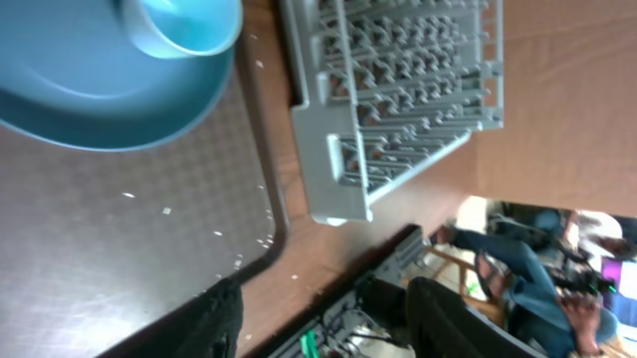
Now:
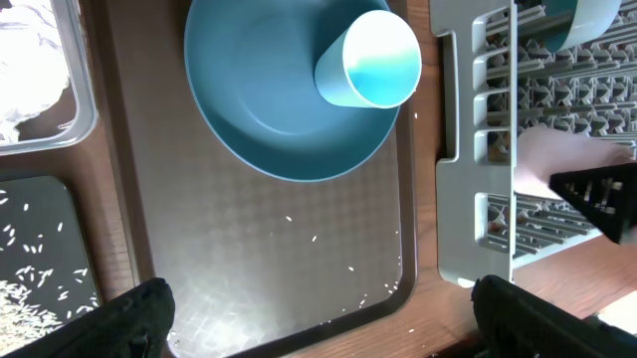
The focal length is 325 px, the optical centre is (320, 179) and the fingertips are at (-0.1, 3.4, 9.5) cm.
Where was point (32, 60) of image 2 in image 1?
out of view
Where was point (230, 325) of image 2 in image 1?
[79, 329]
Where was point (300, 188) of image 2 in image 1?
[134, 159]
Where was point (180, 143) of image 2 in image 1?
out of view
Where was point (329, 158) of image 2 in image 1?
[161, 118]
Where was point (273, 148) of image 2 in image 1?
[84, 116]
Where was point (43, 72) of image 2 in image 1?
out of view
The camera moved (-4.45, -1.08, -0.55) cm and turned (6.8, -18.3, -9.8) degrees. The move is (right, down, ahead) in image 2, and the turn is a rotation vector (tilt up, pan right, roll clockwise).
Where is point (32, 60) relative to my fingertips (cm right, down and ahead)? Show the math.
In image 1: out of view, so can't triangulate
Depth: about 21.7 cm
Right of the camera: about -19.6 cm
Down from the camera: about -8.1 cm
Offset = (right, down, depth) - fingertips = (-19.6, -8.1, 21.7) - (-0.1, 3.4, 9.5) = (-19.5, -11.5, 12.2) cm
If I closed now, would that point be between the fingertips? no
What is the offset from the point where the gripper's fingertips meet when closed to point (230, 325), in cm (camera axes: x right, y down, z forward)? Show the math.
In image 1: (79, 329)
Lens distortion: small
Corrected for the turn = (79, 329) rotated by (-6.8, 18.3, 9.8) degrees = (184, 317)
Shift in x = 184 - 230 = -46 px
Pixels from centre = 184 - 320 = -136 px
Depth = (focal length * move right - pixels from centre * move ahead) / shift = (325 * (-4.45) - (-136) * (-0.55)) / (-46) = (-1446.25 - 74.8) / (-46) = -1521.05 / (-46) = 33.1 cm
Right of the camera: about -9.3 cm
Down from the camera: about 15.0 cm
Offset = (right, down, depth) - fingertips = (-9.3, 15.0, 33.1) - (-0.1, 3.4, 9.5) = (-9.2, 11.6, 23.6) cm
If I closed now, would that point be between the fingertips? no
